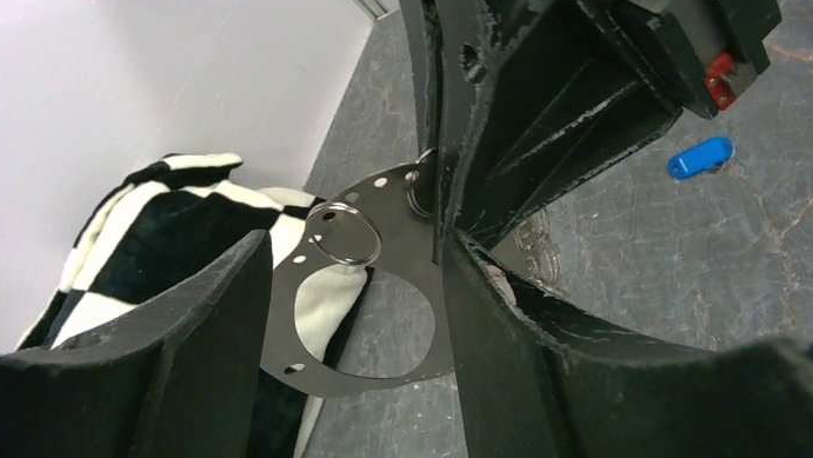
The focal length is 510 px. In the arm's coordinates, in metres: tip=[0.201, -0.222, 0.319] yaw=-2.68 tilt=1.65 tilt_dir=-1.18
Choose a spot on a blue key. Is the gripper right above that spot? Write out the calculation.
Blue key: pixel (701, 158)
Spot straight below the gripper: (355, 240)
Offset right in the picture ≈ 0.098 m
Offset up in the picture ≈ 0.205 m
Picture right, in the arm's axes = (cos(yaw), sin(yaw)) = (cos(-2.68), sin(-2.68)) = (-0.895, -0.445)
Picture up, in the arm's axes = (-sin(yaw), cos(yaw)) = (0.445, -0.895)
Move = offset right × picture right + offset up × picture up = 0.098 × (-0.895, -0.445) + 0.205 × (0.445, -0.895) = (0.004, -0.227) m
Target = tip + move = (0.201, -0.222) + (0.004, -0.227) = (0.205, -0.449) m
Length of the move = √(0.004² + (-0.227)²) = 0.227 m
Lined up (within 0.02 m)? 0.227 ≥ 0.02, so no
